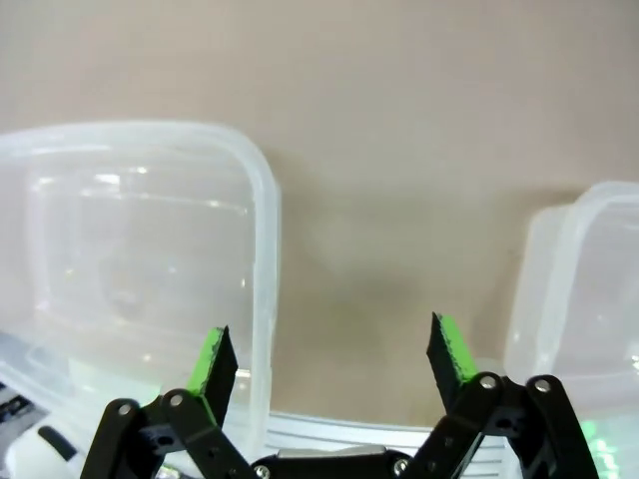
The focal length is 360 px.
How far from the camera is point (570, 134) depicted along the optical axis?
0.208 m

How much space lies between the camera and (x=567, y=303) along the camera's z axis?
0.753ft

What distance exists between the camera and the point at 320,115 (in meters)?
0.235

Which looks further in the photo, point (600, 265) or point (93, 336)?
point (93, 336)

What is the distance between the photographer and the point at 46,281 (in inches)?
11.88

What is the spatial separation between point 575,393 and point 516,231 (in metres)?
0.163

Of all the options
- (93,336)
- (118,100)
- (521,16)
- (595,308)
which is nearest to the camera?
(521,16)

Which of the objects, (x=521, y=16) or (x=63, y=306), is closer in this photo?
(x=521, y=16)

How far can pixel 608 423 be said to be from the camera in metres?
0.239

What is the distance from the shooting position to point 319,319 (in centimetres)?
26.0

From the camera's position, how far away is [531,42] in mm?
201

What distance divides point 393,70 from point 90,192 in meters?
0.268

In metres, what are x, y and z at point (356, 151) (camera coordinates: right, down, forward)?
(0.025, -0.064, 0.236)

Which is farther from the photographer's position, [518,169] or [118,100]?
[118,100]

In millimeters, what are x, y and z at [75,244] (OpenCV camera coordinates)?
(-230, -2, 286)

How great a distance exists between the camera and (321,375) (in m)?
0.268

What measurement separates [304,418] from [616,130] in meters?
0.344

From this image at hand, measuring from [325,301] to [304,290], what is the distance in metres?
0.018

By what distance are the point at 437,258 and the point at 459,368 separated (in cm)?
14.1

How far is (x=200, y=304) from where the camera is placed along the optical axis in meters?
0.273

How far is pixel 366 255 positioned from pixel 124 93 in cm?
23.8

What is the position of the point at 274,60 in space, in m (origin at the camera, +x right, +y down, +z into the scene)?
(-0.033, -0.132, 0.233)

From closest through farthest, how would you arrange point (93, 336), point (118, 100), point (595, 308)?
point (595, 308), point (118, 100), point (93, 336)
